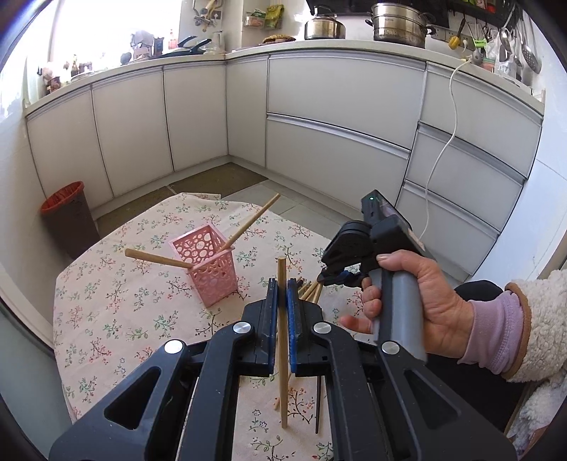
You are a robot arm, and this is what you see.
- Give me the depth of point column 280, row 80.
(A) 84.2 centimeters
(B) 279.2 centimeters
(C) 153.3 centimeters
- A
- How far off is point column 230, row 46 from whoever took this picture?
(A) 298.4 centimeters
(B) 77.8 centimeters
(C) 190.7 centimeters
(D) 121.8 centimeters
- D
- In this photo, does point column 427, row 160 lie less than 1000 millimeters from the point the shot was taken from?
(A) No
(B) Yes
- B
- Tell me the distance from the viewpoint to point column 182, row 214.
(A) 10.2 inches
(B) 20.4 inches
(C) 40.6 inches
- B
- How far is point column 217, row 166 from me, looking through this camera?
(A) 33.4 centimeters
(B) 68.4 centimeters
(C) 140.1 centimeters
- C
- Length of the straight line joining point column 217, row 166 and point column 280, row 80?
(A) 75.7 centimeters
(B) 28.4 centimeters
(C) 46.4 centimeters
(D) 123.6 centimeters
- A
